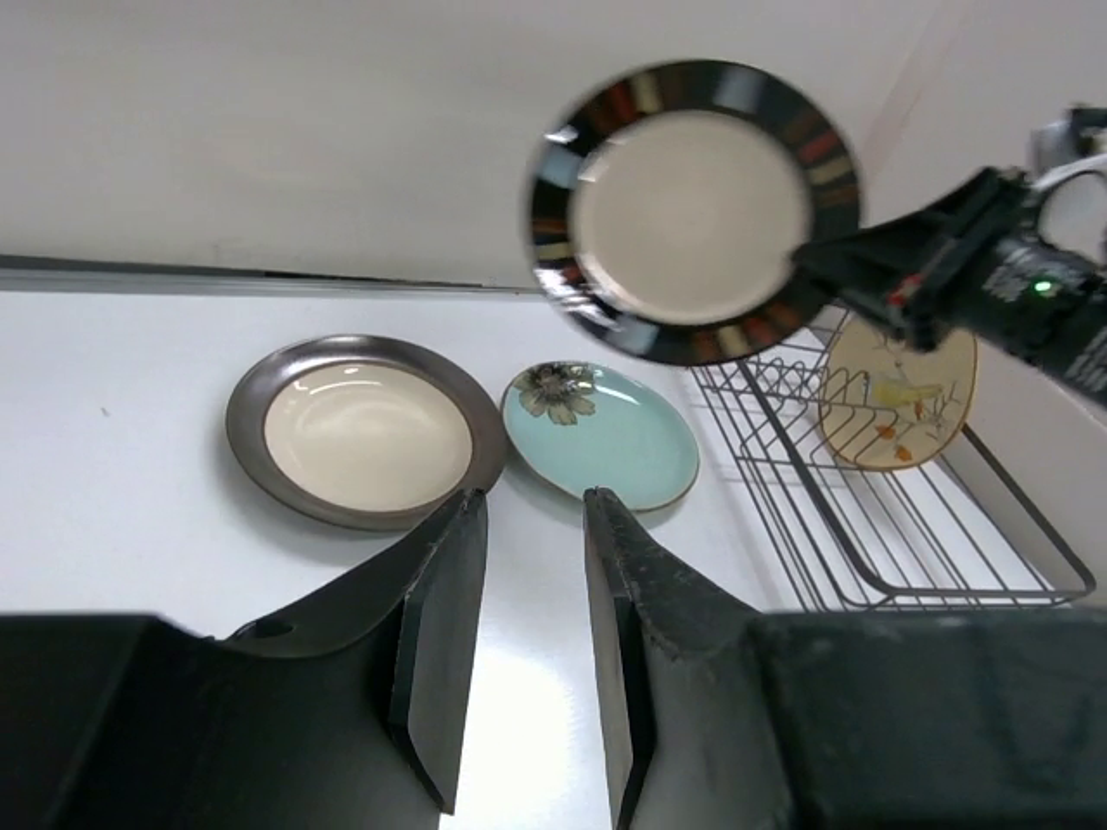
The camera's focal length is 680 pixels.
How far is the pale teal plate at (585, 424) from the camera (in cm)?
64.4
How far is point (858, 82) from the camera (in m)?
0.842
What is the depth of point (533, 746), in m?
0.429
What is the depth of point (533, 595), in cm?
51.3
